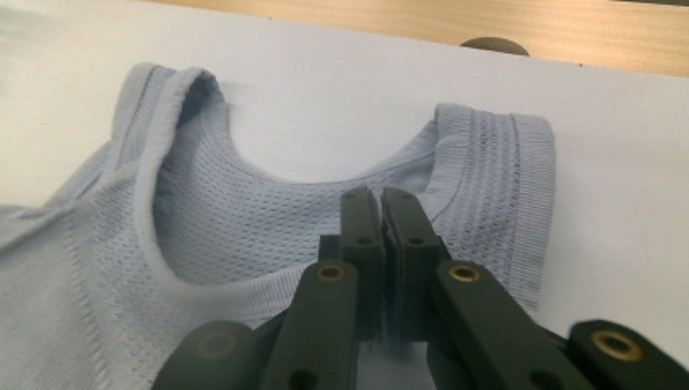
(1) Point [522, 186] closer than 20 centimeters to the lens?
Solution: yes
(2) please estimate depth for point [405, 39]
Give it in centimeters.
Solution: About 22.1 centimeters from the camera.
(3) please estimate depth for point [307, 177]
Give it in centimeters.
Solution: Estimated at 17.4 centimeters.
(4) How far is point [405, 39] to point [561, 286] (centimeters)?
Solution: My estimate is 16.5 centimeters.
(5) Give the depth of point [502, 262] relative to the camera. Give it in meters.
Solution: That's 0.101 meters.
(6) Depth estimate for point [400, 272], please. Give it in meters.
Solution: Close to 0.077 meters.
